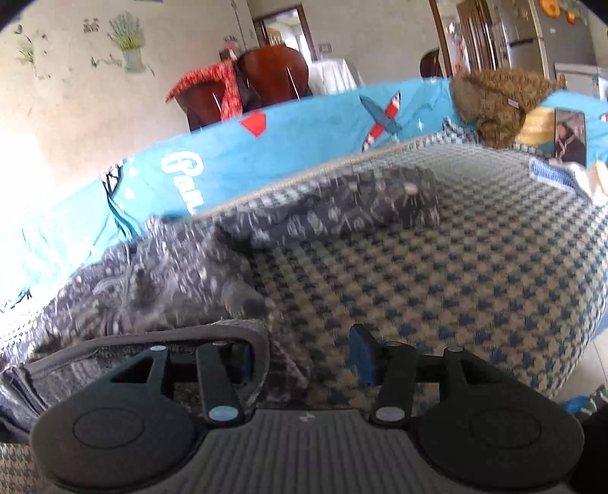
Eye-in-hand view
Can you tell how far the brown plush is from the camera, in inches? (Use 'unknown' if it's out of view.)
17.1
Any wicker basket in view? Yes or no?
No
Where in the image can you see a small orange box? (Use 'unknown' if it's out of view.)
unknown
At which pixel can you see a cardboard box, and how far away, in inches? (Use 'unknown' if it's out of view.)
unknown
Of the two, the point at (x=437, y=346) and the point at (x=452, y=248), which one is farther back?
point at (x=452, y=248)
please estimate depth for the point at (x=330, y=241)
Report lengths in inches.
14.0
